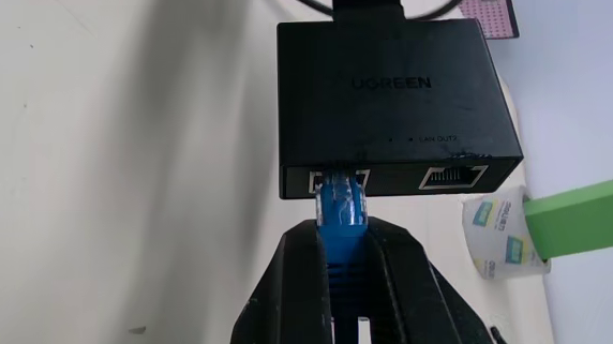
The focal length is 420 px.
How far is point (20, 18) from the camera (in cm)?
14.4
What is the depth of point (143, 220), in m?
0.159
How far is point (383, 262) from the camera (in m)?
0.075
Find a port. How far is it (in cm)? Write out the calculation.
Location: (439, 177)
Edge pixels: (423, 178), (481, 176)
Span in the image = √((481 − 423)² + (178 − 176)²) = 58 px
True span ≈ 1.5 cm
Distance from the camera = focal length × true span ÷ span in the image = 420 × 1.5 ÷ 58 = 10.9 cm
